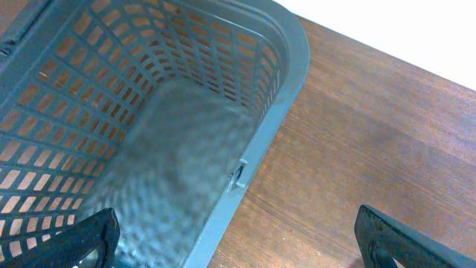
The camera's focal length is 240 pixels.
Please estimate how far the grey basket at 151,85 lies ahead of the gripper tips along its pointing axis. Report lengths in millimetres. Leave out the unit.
404
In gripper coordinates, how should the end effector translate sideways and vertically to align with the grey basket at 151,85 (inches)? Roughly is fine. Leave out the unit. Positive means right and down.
-7, 2
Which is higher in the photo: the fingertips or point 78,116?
point 78,116
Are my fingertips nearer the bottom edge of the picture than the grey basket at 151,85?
yes
